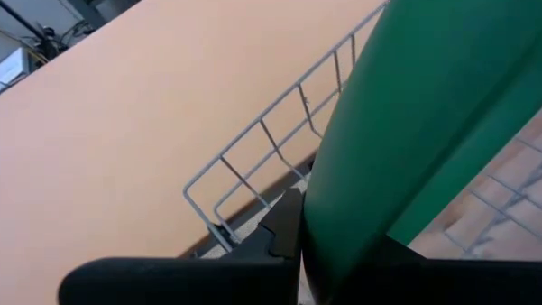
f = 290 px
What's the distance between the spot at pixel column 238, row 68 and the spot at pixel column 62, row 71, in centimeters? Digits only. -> 50.8
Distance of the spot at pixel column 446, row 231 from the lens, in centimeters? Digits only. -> 37.7
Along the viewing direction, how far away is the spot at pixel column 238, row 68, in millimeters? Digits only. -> 613
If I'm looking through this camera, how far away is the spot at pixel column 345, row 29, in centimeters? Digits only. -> 58.3
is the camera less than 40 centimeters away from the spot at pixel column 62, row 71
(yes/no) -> No.
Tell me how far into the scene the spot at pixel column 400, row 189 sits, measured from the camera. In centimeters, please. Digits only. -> 6.0
